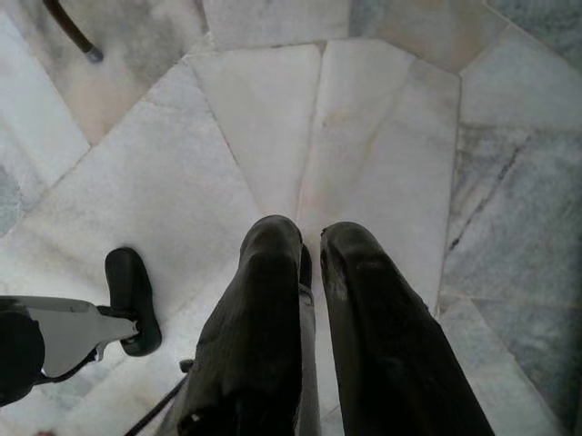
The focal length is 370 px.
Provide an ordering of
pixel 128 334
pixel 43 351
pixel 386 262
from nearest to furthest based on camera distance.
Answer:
pixel 386 262, pixel 43 351, pixel 128 334

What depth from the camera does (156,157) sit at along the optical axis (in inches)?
25.67

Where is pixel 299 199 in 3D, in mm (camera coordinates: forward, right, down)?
(638, 18, -27)

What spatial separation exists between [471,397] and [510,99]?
2.275 ft

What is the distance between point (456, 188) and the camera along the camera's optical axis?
2.054 feet

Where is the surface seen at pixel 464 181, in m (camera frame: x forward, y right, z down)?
(0.625, 0.303, -0.059)

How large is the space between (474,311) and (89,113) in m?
0.774

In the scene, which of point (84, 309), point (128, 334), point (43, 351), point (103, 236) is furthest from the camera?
point (103, 236)

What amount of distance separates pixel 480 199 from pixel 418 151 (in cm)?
13.6

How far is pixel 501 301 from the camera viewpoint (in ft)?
2.065

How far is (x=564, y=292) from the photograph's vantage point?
24.51 inches

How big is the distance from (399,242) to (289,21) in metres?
0.432

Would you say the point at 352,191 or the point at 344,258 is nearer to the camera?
the point at 344,258

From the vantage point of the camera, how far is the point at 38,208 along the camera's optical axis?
673 mm

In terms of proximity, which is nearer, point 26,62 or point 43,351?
point 43,351

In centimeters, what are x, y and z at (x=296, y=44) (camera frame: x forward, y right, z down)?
(63.0, 1.2, -29.8)

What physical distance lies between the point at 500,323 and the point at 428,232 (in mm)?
204

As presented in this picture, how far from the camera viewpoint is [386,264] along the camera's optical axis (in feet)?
0.238

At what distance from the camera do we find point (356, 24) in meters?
0.623

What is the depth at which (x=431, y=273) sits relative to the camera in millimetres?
634

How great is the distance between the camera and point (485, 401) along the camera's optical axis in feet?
2.091

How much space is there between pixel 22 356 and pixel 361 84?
59.4cm

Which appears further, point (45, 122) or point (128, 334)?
point (45, 122)
